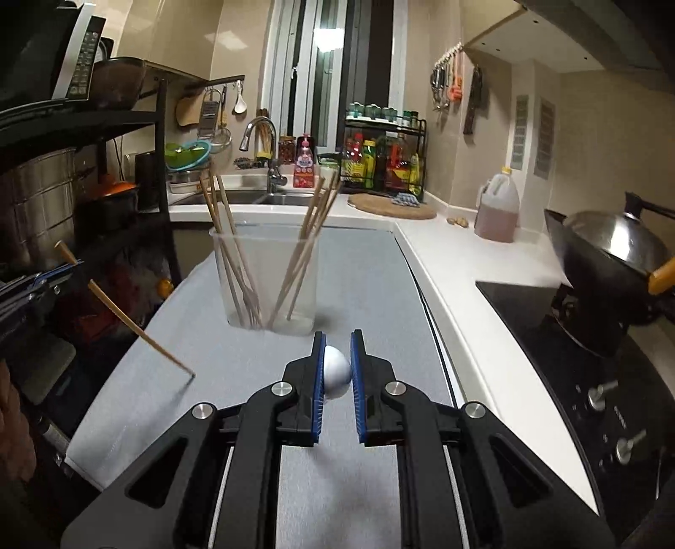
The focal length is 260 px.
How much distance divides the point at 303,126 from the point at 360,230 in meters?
0.870

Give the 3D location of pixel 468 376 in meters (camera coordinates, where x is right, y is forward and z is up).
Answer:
(0.160, 0.272, -0.123)

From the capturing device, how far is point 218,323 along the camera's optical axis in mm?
389

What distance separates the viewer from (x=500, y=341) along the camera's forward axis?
30.6 centimetres

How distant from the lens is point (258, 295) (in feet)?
1.194

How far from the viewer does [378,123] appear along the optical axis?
104.3 cm

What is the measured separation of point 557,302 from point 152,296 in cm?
126.4

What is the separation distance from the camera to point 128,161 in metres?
0.802

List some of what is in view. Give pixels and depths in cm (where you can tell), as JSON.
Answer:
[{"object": "cup", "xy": [270, 279], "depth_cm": 35.0}, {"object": "wok", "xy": [612, 249]}, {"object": "white counter", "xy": [456, 262], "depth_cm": 54.3}, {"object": "oil jug", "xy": [498, 209], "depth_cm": 69.1}, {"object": "black hob", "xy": [570, 346]}, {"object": "white spoon-like utensil", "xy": [336, 374], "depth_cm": 10.7}]

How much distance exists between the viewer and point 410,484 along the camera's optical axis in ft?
0.137

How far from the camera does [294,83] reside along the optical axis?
1156mm

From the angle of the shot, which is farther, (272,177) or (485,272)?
(272,177)

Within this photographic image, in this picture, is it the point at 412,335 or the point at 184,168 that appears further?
the point at 184,168

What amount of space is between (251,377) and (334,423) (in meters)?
0.122

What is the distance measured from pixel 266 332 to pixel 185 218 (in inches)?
26.95

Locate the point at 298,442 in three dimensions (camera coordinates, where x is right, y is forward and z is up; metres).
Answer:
(-0.011, 0.063, -0.048)

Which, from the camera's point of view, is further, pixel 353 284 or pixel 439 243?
pixel 439 243

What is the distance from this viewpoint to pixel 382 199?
102.3 cm
